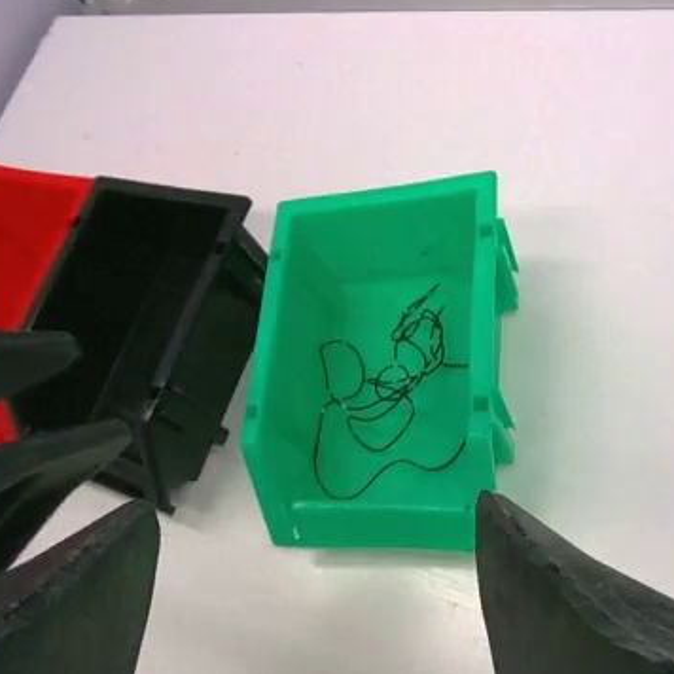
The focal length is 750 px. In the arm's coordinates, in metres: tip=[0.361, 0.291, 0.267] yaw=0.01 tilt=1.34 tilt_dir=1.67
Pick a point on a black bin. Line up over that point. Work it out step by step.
Black bin: pixel (139, 309)
Going straight down, the gripper lands at: (520, 664)
Offset right in the image ~ -0.229 m
Offset up in the image ~ 0.244 m
Image right, in the arm's axes = (cos(yaw), sin(yaw)) = (cos(0.01), sin(0.01)) = (1.000, 0.010)
Image up, in the arm's axes = (-sin(yaw), cos(yaw)) = (-0.010, 1.000)
Move = offset right * image right + offset up * image up = -0.229 * (1.000, 0.010) + 0.244 * (-0.010, 1.000) = (-0.231, 0.242) m
Target = tip + move = (0.361, 0.291) + (-0.231, 0.242) = (0.130, 0.533) m
Length of the move = sqrt((-0.231)**2 + 0.242**2) = 0.335 m
Already lined up (within 0.02 m)? 0.335 >= 0.02, so no
